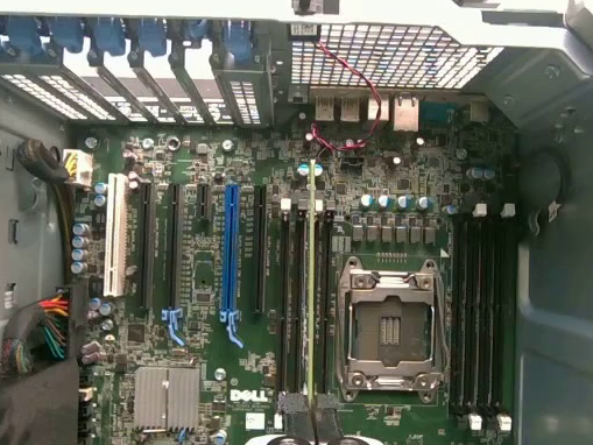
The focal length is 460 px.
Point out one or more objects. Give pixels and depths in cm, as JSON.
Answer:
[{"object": "CPU socket", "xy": [388, 326], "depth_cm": 32.8}]

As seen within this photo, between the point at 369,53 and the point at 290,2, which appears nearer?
the point at 290,2

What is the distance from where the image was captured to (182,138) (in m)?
0.34

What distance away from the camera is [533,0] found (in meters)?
0.21

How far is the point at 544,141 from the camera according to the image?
0.30m

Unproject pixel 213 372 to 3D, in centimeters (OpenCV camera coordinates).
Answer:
(-6.0, 10.8, 32.6)

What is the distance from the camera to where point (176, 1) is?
0.19 meters

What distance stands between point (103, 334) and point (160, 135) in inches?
5.94

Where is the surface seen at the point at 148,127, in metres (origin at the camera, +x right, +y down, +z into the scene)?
(-0.109, -0.070, 0.337)

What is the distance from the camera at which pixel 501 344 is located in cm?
32.9

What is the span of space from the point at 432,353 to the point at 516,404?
0.233ft

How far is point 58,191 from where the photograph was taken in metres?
0.32

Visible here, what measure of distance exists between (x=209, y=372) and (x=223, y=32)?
226 mm

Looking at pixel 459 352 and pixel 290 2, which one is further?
pixel 459 352

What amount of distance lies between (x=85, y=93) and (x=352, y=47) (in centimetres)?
15.7

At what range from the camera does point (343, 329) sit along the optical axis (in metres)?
0.33

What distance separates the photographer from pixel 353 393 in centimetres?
32.4

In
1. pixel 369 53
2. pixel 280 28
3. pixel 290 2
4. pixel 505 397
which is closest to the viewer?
pixel 290 2
